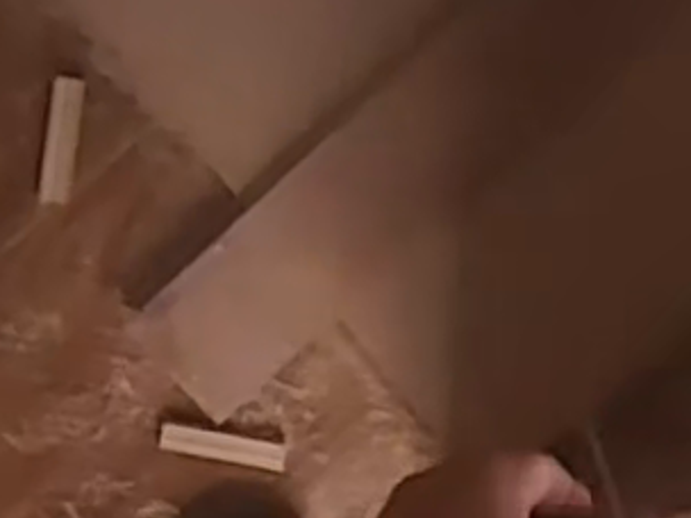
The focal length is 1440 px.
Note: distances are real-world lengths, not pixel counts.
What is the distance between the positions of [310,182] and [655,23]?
0.866ft

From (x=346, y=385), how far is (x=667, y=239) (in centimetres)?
25.6

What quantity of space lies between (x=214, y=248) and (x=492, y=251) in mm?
190

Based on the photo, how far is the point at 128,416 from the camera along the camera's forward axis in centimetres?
104.6

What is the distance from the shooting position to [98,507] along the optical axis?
1052 millimetres

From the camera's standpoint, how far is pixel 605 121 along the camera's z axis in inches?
38.86

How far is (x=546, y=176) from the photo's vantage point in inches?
38.91

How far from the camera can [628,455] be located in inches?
33.95

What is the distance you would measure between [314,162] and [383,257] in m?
0.080

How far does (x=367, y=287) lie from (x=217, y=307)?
10.4cm

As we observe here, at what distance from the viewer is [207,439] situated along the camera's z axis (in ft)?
3.423

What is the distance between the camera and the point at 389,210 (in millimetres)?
981

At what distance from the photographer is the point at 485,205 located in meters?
0.988

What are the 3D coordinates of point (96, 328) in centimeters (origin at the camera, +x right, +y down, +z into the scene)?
(-17.4, 4.8, 104.2)

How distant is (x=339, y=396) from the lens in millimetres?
1060

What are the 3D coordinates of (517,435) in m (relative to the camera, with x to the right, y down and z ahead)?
(0.120, 0.122, 1.005)

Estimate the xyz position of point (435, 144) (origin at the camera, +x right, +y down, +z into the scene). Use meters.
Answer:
(0.062, -0.078, 0.981)

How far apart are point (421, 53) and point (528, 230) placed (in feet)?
0.468
